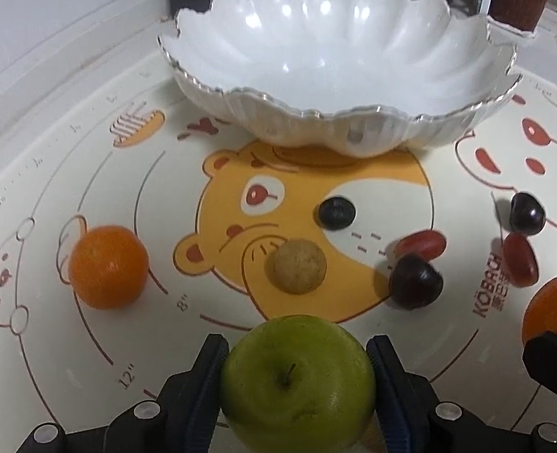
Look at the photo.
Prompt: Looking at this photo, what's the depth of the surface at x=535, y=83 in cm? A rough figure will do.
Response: 32 centimetres.

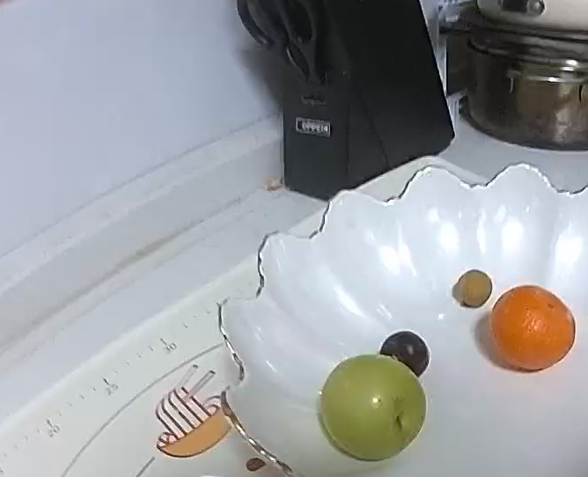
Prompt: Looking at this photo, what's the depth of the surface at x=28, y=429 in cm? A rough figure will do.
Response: 32 centimetres.

